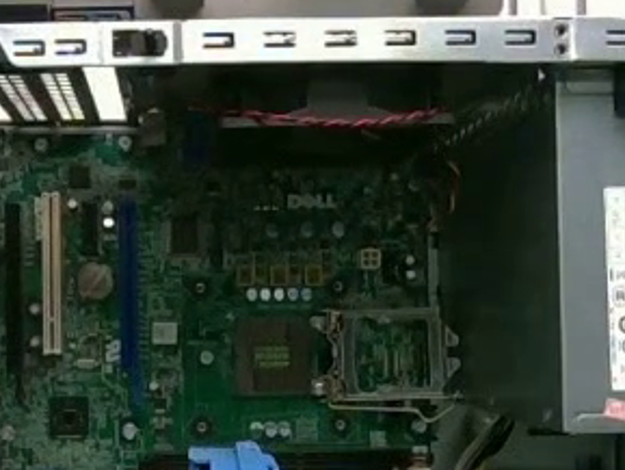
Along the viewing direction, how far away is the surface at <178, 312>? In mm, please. About 455 mm.
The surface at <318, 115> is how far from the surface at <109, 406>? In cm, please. Estimated: 20.9 cm.
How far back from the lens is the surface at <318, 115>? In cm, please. About 32.8 cm.
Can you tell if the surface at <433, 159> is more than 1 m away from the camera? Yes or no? No
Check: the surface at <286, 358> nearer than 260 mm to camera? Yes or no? No
